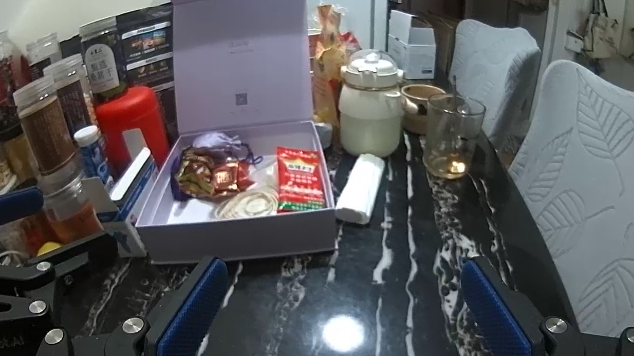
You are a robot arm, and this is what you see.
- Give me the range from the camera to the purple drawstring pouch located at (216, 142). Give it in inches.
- 16.7 in
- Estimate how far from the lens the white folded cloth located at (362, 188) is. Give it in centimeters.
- 40.5 cm
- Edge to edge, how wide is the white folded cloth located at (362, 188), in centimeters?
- 4.3 cm
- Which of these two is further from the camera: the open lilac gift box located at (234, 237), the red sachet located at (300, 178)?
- The red sachet
